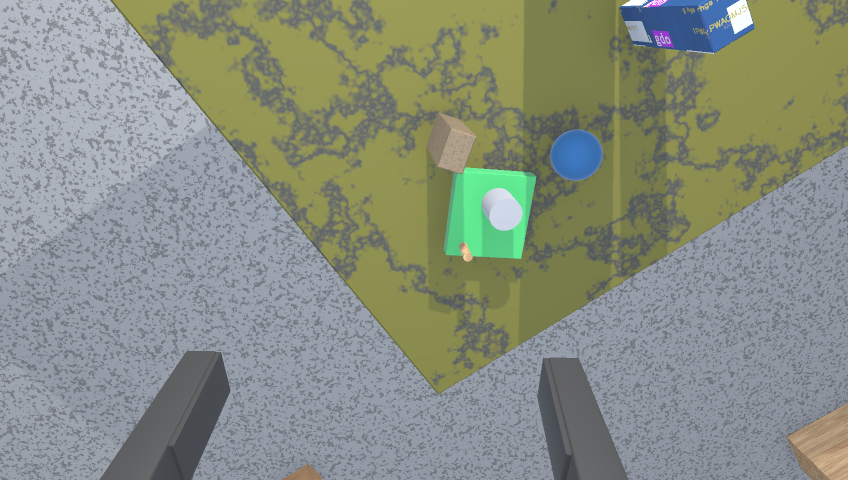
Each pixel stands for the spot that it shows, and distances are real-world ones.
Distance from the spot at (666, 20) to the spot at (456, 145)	15.9 cm
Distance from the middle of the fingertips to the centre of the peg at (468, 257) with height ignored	13.7 cm
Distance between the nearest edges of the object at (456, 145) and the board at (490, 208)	1.3 cm
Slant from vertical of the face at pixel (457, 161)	90 degrees
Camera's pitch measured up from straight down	23 degrees
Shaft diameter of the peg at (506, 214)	2.6 cm
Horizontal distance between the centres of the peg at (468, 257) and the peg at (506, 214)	4.6 cm
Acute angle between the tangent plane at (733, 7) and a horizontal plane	0 degrees
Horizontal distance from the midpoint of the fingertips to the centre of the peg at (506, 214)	13.0 cm
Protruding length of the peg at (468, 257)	2.3 cm
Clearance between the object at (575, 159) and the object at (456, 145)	7.4 cm
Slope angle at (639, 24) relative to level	90 degrees
